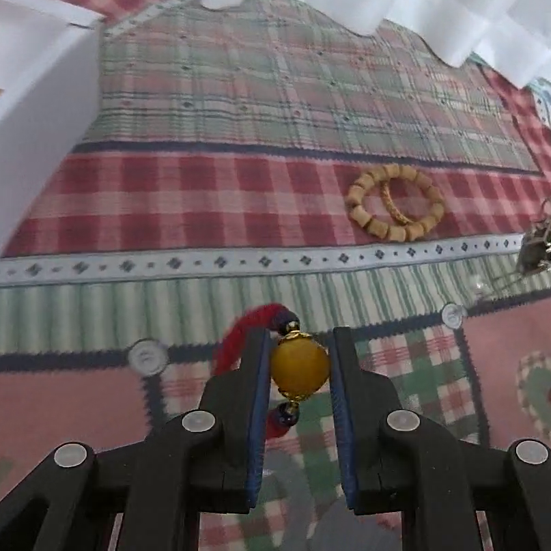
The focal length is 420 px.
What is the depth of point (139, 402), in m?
0.229
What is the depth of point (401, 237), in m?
0.350
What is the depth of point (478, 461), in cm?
7.0
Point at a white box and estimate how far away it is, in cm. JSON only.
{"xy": [32, 47], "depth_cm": 24.5}
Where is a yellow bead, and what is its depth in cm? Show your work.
Position in the image: (298, 361)
Edges: (281, 341), (317, 390)
Apparent size = √((317 - 281)² + (390 - 341)²) = 61 px
Real size ≈ 1.7 cm
Distance from the camera = focal length × real size / apparent size = 420 × 1.7 / 61 = 11.7 cm
